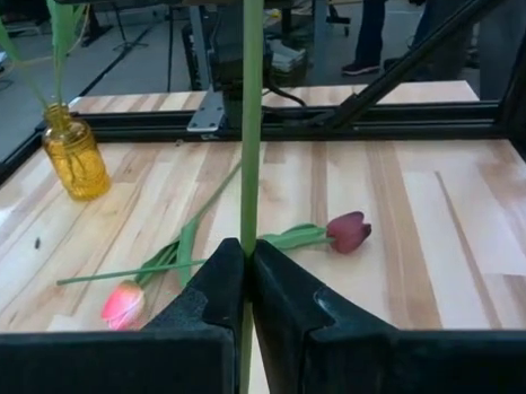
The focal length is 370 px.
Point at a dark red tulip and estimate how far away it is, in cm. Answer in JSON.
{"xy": [348, 229], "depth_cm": 36.2}
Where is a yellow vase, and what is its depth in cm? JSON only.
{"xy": [69, 141], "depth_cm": 46.5}
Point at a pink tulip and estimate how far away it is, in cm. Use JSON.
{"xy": [122, 308], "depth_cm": 32.8}
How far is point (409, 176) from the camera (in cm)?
44.9
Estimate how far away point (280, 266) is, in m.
0.085
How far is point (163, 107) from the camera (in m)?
0.702
